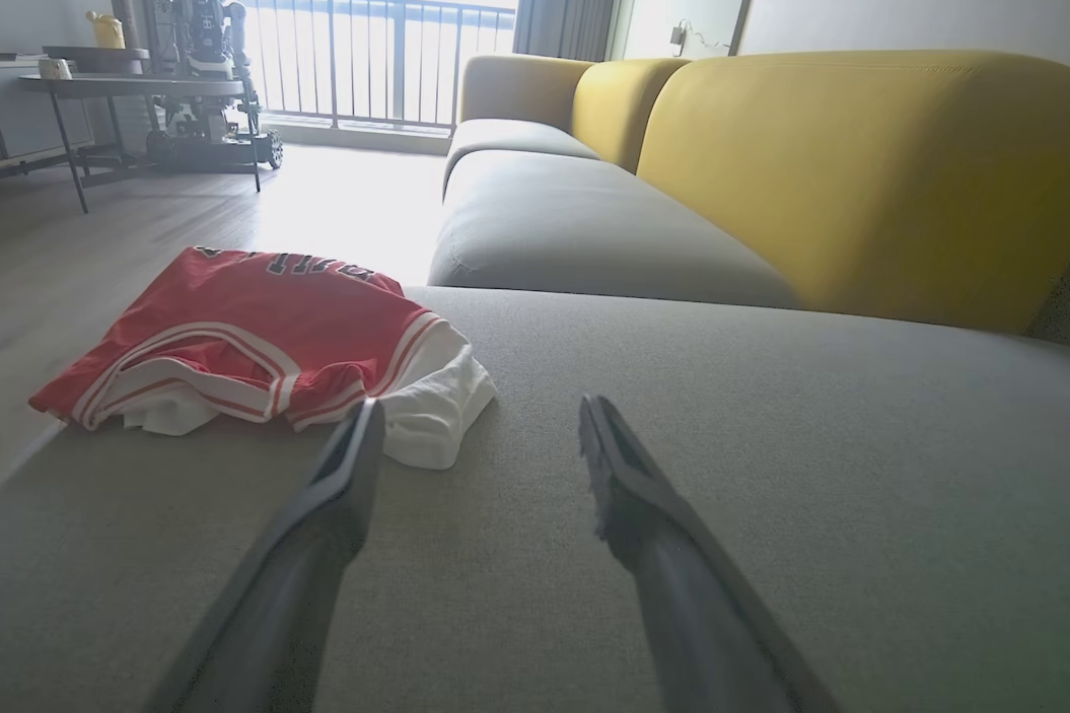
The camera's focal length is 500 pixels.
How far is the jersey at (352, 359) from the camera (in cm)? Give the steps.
Actual size ≈ 27.1 cm
Endpoints: (108, 331), (489, 376)
Size in pixels = sqrt((489 - 108)^2 + (376 - 331)^2) = 384 px
Depth = focal length * actual size / size in pixels = 500 * 27.1 / 384 = 35.3 cm
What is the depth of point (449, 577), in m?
0.232
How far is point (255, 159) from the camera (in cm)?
241.3
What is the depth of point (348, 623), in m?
0.212
